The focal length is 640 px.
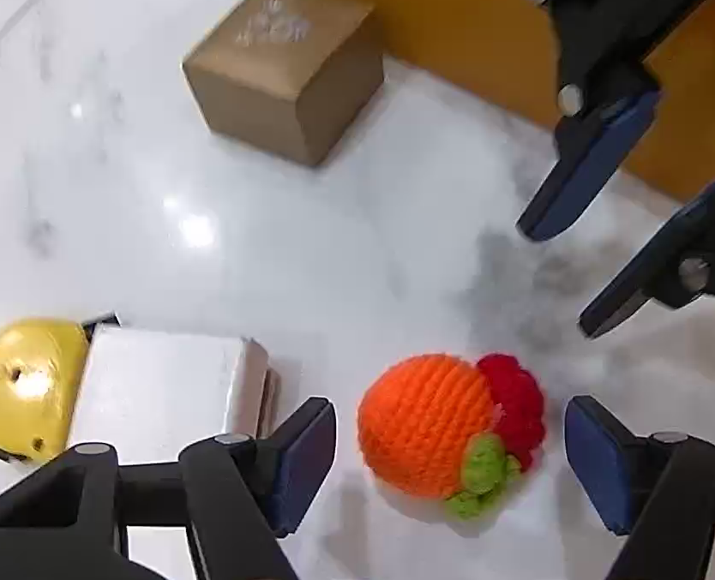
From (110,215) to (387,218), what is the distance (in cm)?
10.8

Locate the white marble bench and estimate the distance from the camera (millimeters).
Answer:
[24, 165], 258 millimeters

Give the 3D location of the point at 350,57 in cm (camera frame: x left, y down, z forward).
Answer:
(0.4, -8.0, 21.3)

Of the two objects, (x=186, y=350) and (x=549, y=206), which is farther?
(x=186, y=350)

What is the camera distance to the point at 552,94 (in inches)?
7.98

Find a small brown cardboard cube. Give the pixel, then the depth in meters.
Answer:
[285,80], 0.199 meters

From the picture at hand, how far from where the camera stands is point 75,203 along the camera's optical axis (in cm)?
24.1

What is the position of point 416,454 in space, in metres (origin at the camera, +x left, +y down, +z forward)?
(-0.013, 0.038, 0.146)

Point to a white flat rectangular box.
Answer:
(165, 389)

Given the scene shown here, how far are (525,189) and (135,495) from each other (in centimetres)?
15.9

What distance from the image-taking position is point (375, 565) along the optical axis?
0.541ft

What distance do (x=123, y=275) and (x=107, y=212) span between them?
0.031 meters

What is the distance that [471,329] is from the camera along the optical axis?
0.631 ft

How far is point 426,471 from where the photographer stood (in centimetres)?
14.6

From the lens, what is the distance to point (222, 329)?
0.206 m

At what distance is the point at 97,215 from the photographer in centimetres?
23.7

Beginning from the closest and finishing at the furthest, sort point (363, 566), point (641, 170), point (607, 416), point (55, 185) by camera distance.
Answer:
1. point (607, 416)
2. point (363, 566)
3. point (641, 170)
4. point (55, 185)

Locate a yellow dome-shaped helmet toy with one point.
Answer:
[24, 389]

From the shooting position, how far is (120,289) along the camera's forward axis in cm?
21.9

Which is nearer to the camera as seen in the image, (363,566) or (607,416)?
(607,416)

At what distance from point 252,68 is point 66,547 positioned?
0.549 feet
